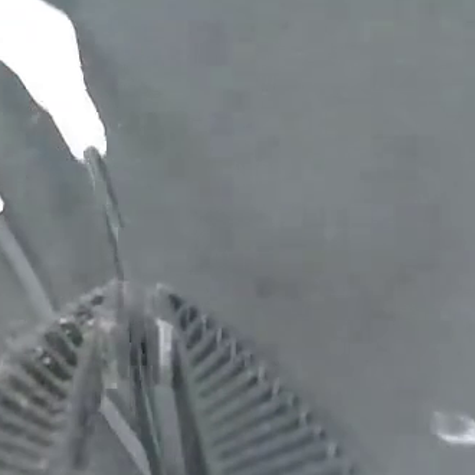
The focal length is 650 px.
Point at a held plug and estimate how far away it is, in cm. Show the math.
Location: (30, 46)
Edges: (25, 87), (77, 44)
Size in the image = √((77 - 25)² + (87 - 44)²) = 67 px
True size ≈ 1.9 cm
Distance = focal length · true size / size in the image = 650 · 1.9 / 67 = 18.4 cm
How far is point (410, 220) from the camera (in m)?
0.23
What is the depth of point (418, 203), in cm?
22.7
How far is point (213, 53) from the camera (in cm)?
19.5
